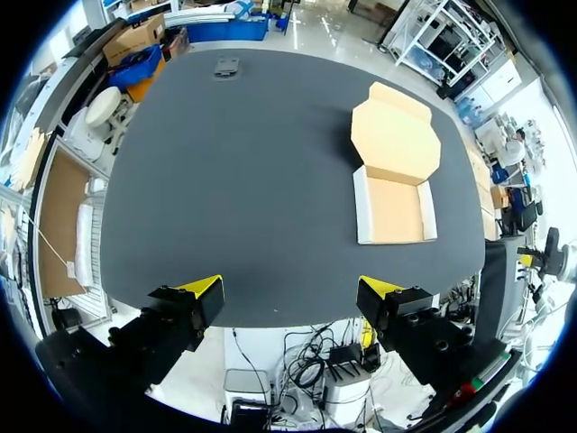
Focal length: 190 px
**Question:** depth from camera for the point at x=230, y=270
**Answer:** 11.2 inches

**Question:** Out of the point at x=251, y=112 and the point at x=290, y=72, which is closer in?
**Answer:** the point at x=251, y=112

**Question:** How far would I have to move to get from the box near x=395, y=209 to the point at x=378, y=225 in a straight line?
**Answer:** 2.5 inches

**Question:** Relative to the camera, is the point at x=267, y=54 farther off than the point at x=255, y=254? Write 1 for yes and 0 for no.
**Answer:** 1

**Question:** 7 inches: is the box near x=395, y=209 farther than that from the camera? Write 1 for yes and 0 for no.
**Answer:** 1

